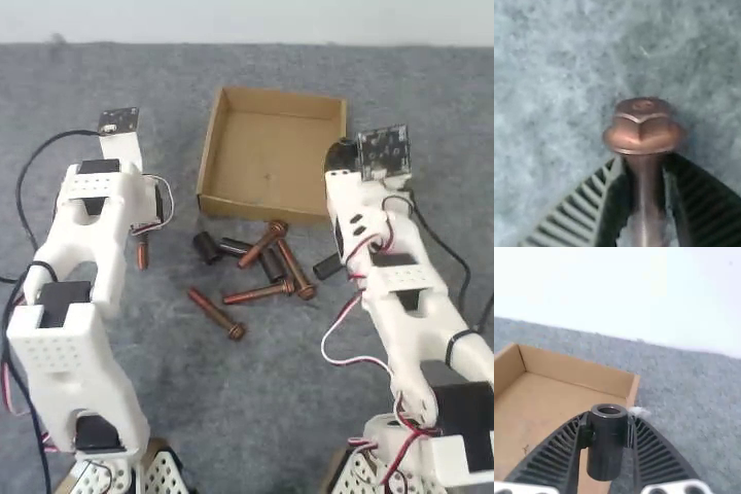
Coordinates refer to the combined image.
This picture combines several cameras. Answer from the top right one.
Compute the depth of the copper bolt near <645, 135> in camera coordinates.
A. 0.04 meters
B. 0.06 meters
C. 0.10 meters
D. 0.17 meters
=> C
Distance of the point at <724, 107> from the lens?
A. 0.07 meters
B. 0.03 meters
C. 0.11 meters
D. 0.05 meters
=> C
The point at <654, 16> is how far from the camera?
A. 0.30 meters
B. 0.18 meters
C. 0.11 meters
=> C
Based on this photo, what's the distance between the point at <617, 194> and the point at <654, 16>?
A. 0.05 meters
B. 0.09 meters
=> A
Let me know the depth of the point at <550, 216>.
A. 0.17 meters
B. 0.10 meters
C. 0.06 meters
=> B
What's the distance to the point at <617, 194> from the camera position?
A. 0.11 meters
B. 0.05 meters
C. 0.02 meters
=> A
